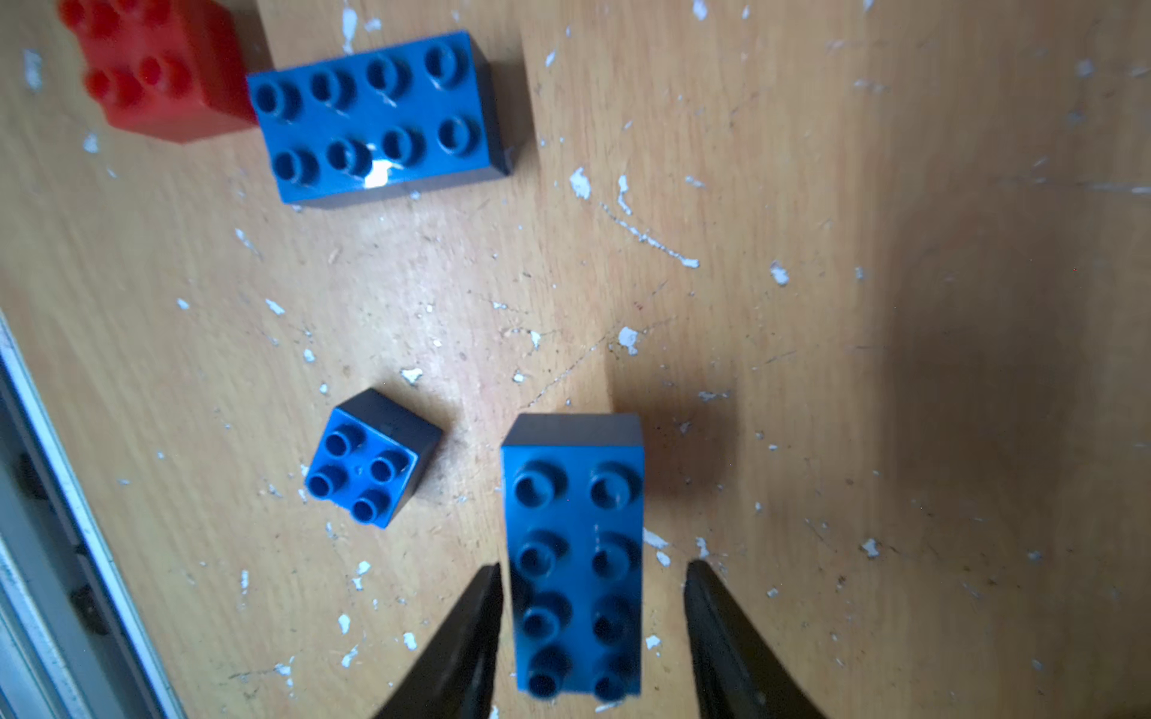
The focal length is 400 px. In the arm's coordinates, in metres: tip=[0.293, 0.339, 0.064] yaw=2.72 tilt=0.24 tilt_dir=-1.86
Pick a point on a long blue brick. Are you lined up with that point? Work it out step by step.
Long blue brick: pixel (572, 498)
Going straight down, the gripper lands at: (585, 586)
Gap right in the image ~ -0.003 m
Gap up in the image ~ 0.024 m
Image right, in the arm's axes = (cos(yaw), sin(yaw)) = (cos(2.72), sin(2.72)) = (-0.912, 0.409)
Image up, in the arm's axes = (-sin(yaw), cos(yaw)) = (-0.409, -0.912)
Move = gap right * image right + gap up * image up = -0.003 * (-0.912, 0.409) + 0.024 * (-0.409, -0.912) = (-0.007, -0.023) m
New position = tip + move = (0.293, 0.339) + (-0.007, -0.023) = (0.286, 0.316) m
Distance to move = sqrt((-0.007)**2 + (-0.023)**2) = 0.024 m
Lined up (within 0.02 m)? 0.024 >= 0.02, so no
